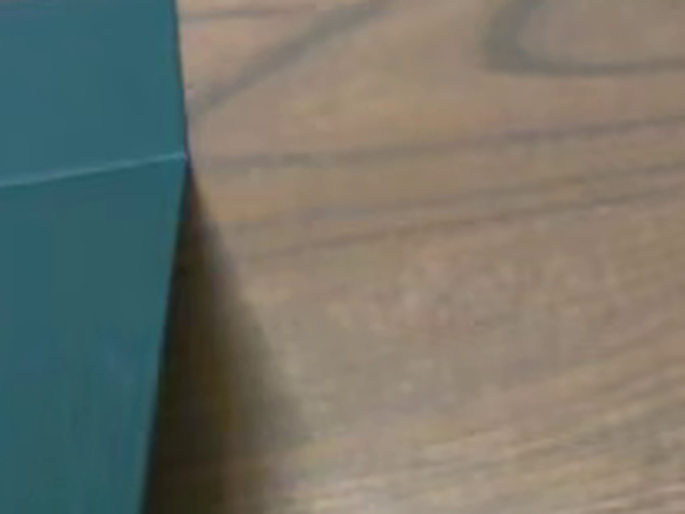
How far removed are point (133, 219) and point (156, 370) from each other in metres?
0.068

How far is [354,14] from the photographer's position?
0.414 metres

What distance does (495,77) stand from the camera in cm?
39.6

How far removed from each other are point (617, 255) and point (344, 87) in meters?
0.120

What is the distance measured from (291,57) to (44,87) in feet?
0.309

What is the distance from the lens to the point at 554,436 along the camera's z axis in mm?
366

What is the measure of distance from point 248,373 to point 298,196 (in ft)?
0.220

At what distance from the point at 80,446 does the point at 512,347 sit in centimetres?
14.3

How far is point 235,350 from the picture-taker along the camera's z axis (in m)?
0.400

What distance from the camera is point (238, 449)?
1.289 feet

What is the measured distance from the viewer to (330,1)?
418 millimetres

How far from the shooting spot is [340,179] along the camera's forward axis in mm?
403

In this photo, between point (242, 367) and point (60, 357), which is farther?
point (242, 367)

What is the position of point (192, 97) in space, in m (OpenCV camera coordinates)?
(-0.053, -0.060, 0.423)

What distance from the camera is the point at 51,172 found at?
42.8cm

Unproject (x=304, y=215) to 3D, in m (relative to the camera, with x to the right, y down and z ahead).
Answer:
(-0.012, -0.015, 0.404)

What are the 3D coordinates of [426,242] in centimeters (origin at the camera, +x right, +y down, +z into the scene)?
(3.1, -0.5, 39.1)

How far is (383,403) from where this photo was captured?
383 mm

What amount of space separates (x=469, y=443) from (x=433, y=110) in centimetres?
12.3
